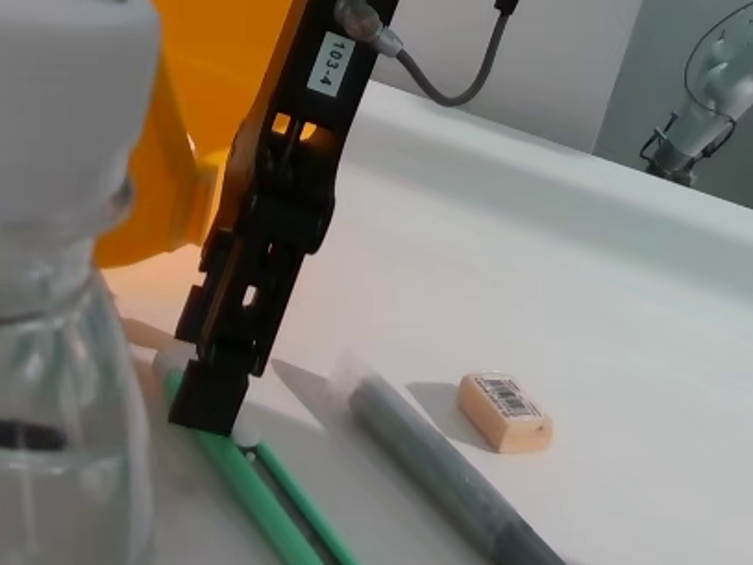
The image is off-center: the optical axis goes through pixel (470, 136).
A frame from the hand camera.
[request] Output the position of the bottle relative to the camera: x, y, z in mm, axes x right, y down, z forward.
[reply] (-34, -6, 87)
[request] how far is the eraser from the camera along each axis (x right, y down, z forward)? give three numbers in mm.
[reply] (8, 93, 399)
